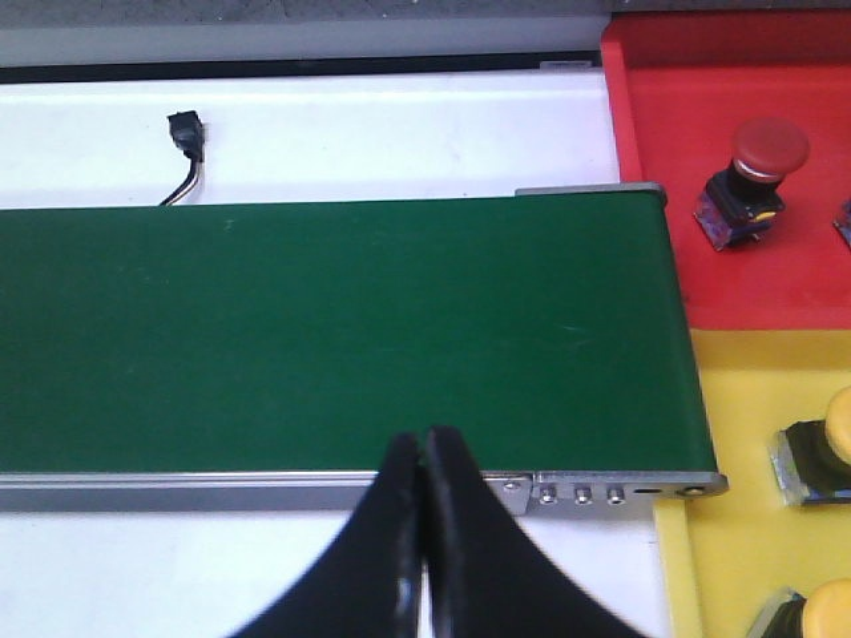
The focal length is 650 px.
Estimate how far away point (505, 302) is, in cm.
32.0
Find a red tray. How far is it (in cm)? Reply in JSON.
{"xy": [689, 76], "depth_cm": 47.4}
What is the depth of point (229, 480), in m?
0.290
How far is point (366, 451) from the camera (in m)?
0.288
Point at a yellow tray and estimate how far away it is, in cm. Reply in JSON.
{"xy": [737, 545], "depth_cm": 32.0}
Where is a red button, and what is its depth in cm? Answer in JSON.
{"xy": [769, 145], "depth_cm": 34.4}
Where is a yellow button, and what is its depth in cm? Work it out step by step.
Position in the image: (838, 422)
Edge pixels: (838, 392), (838, 456)
Size in pixels = 456 - 392 = 64 px
True size ≈ 2.7 cm
Depth = focal length × true size / size in pixels = 650 × 2.7 / 64 = 27.4 cm
